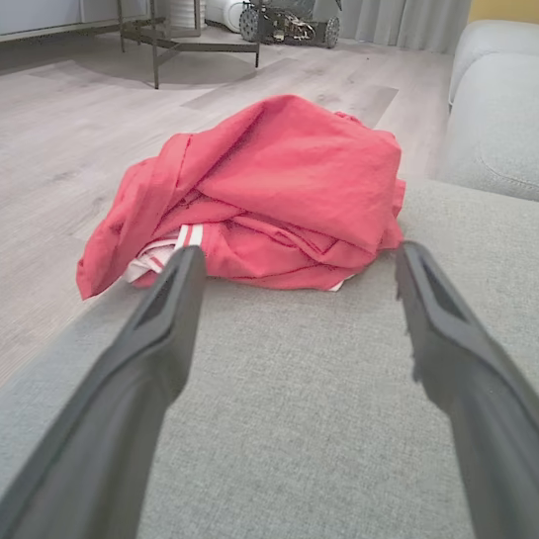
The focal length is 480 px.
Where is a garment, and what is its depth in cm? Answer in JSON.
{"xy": [268, 190], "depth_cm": 33.1}
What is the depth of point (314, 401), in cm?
25.4
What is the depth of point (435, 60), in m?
3.365
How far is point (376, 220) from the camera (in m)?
0.325
